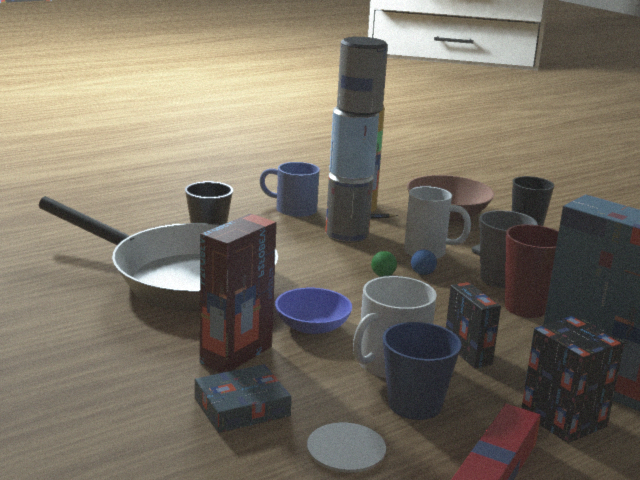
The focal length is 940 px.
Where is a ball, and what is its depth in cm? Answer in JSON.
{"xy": [384, 264], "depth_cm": 141.7}
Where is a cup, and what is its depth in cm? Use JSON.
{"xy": [529, 268], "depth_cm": 130.2}
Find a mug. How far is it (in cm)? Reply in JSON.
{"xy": [431, 221], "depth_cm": 148.7}
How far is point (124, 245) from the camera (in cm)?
140.0
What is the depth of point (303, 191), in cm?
163.8
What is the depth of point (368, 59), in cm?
142.9
